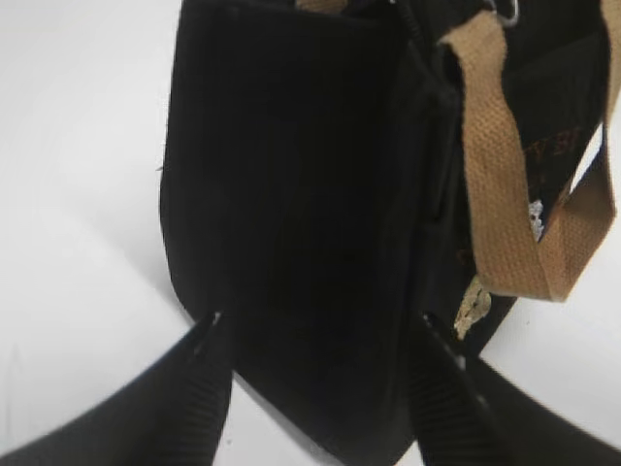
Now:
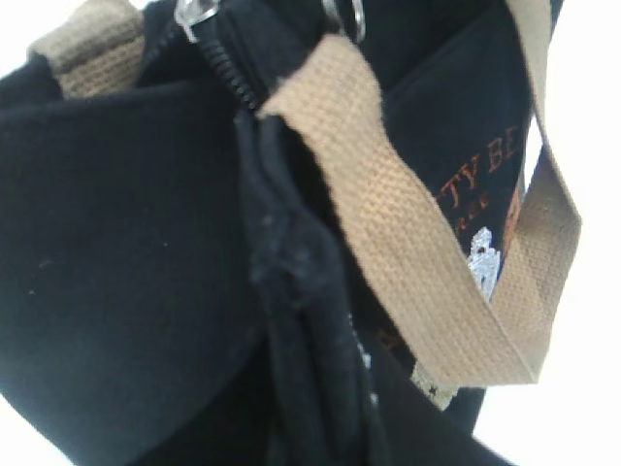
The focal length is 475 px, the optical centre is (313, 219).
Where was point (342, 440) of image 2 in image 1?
on the gripper
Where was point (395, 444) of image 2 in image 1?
on the gripper
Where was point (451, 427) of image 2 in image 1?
on the gripper
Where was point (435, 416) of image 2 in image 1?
on the gripper
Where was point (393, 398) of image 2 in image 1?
on the gripper
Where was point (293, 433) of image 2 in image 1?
on the gripper
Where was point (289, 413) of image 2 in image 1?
on the gripper
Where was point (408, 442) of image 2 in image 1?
on the gripper
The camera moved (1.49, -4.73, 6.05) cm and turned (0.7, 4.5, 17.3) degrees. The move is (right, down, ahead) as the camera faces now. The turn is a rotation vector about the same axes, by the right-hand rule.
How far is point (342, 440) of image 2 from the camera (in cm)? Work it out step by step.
Same point in image 1: it moves with the camera, so can't triangulate
Depth by eye ≈ 7.0 cm
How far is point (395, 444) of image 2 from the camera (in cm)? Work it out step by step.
Same point in image 1: it moves with the camera, so can't triangulate
Depth by eye ≈ 6.6 cm
